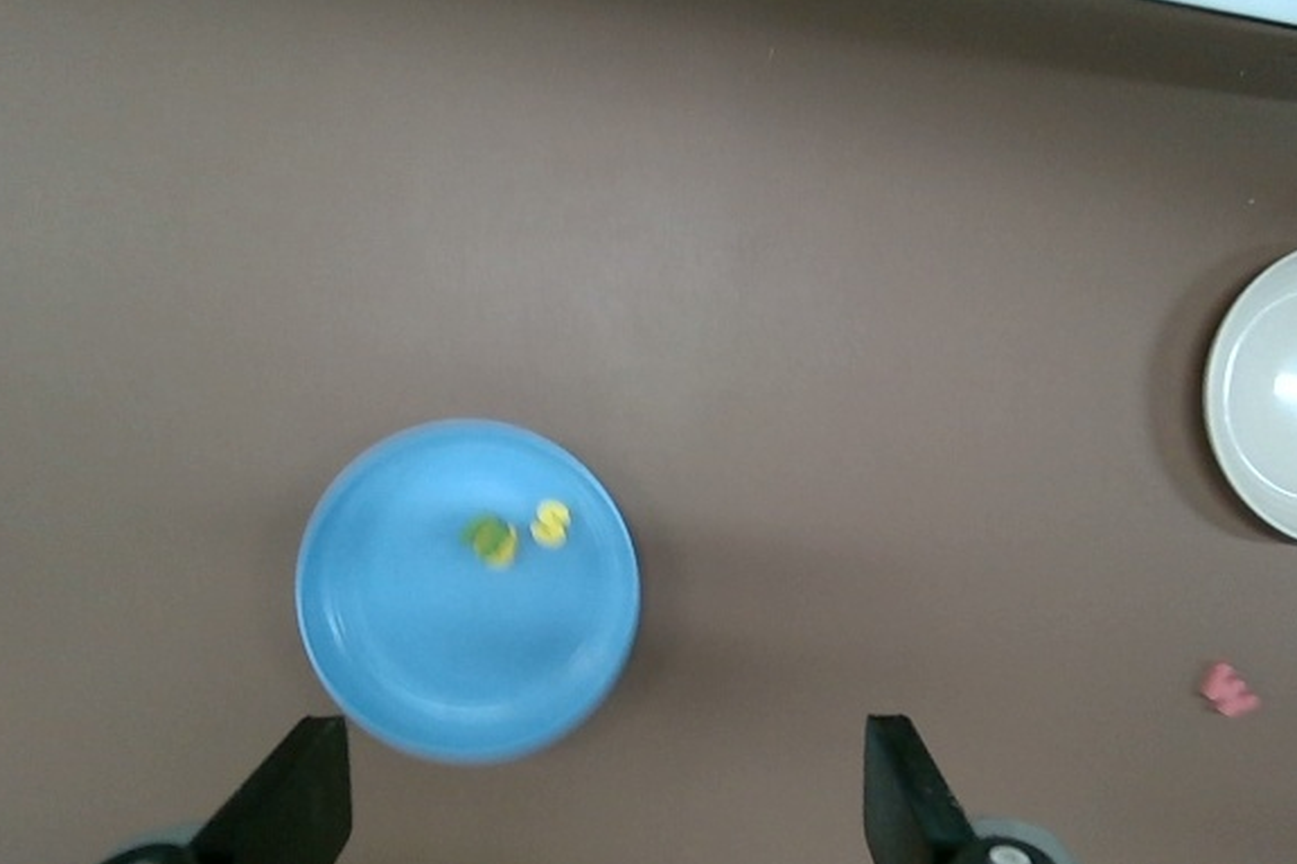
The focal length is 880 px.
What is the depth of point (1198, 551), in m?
0.57
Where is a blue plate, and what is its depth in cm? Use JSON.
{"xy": [456, 657], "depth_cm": 52.6}
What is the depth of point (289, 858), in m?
0.13
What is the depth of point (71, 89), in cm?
50.9
